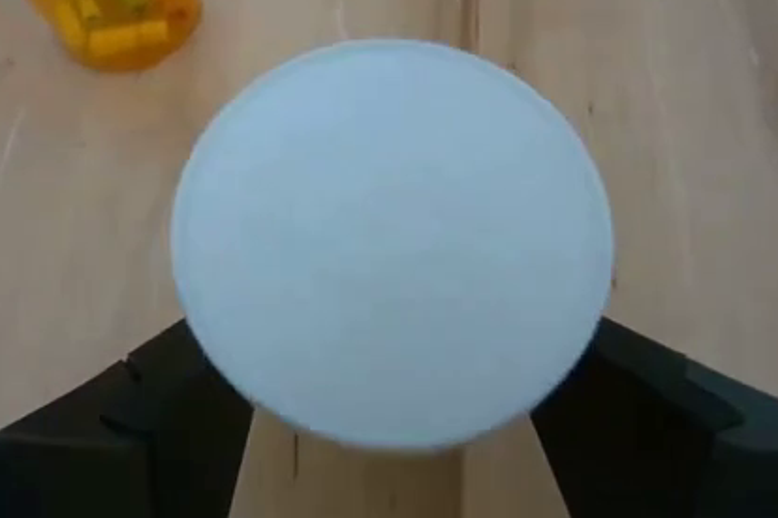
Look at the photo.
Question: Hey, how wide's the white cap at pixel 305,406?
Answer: 1.8 inches

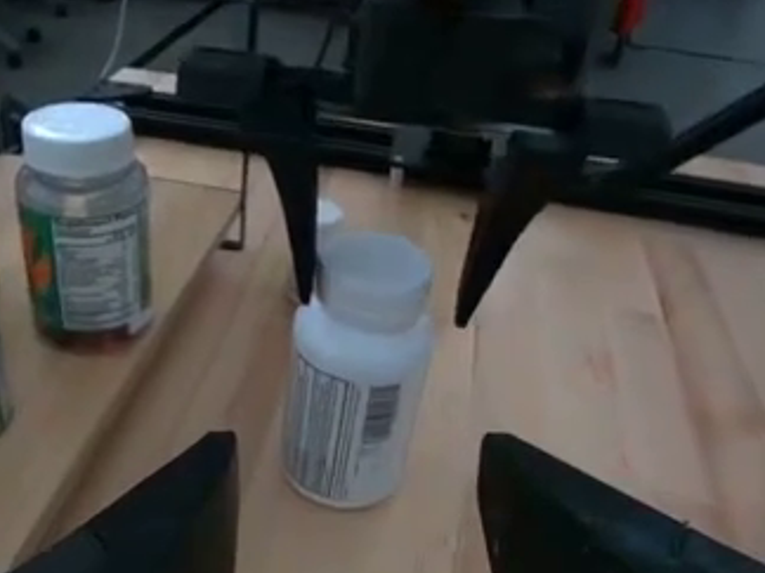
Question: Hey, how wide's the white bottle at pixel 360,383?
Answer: 2.4 inches

